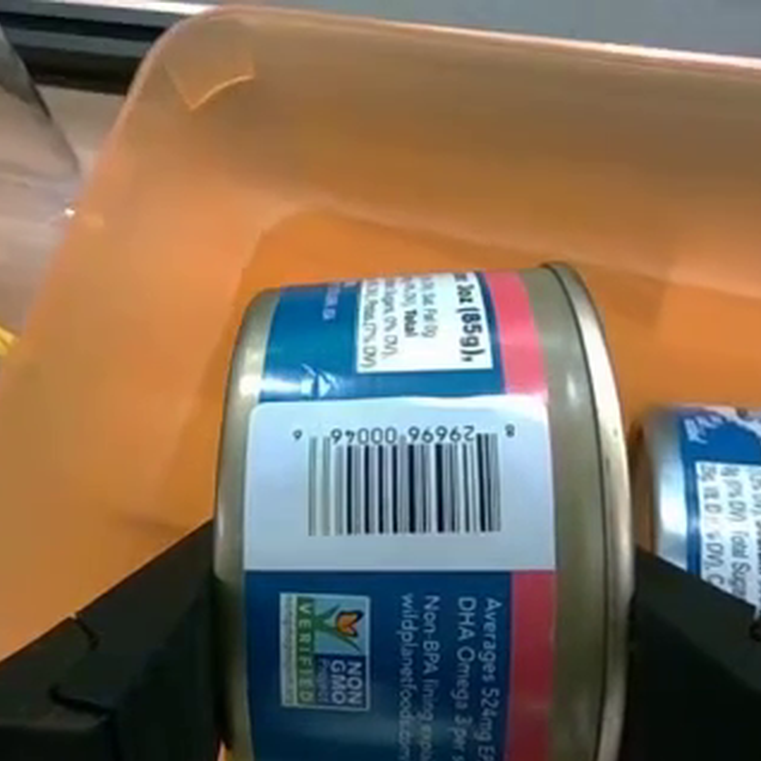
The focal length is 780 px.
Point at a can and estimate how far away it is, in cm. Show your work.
Pixel: (424, 539)
Edges: (216, 557), (630, 557)
Size in the image = 630 - 216 = 414 px
Physical size ≈ 4.4 cm
Depth = focal length * physical size / size in the image = 780 * 4.4 / 414 = 8.3 cm
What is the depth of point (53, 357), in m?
0.174
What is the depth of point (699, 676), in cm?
6.8
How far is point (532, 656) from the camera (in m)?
0.080
